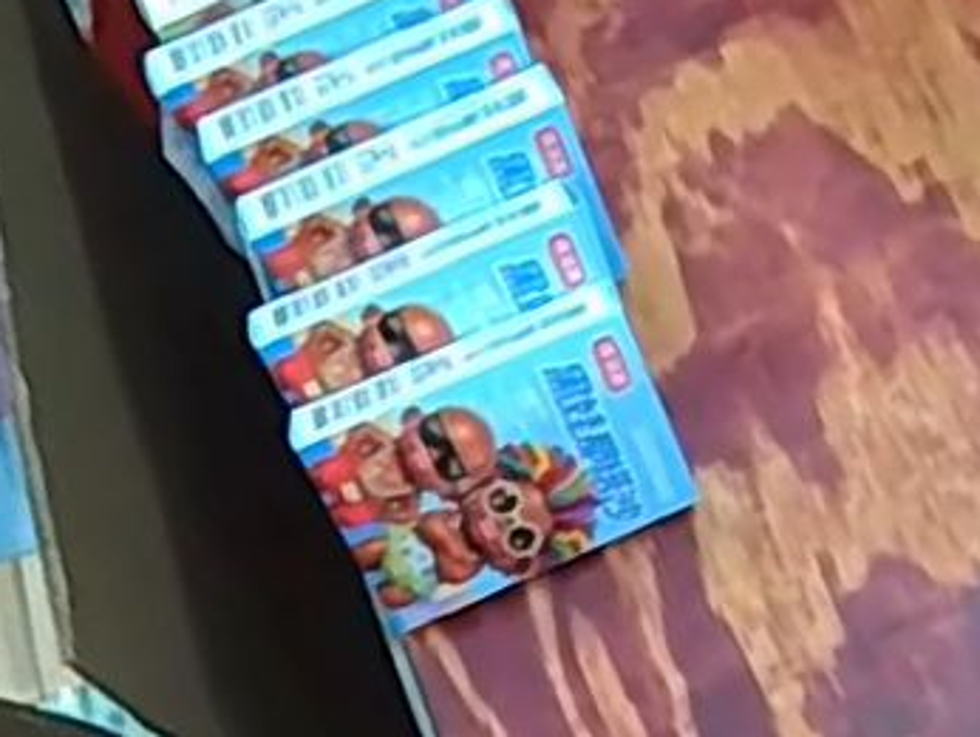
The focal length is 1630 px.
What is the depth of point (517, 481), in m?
0.430
